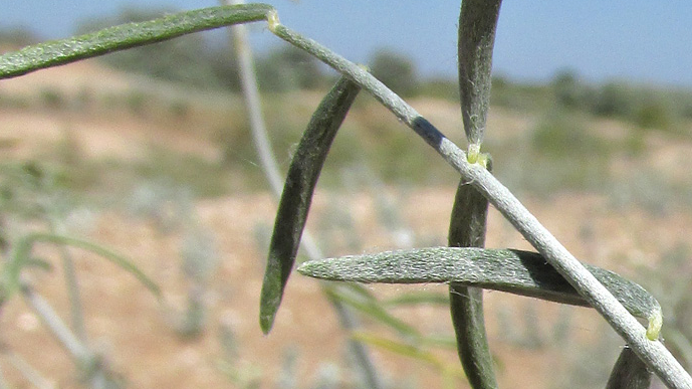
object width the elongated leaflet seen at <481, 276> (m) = 0.003
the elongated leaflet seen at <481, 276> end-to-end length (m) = 0.026
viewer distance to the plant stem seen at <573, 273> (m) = 0.094
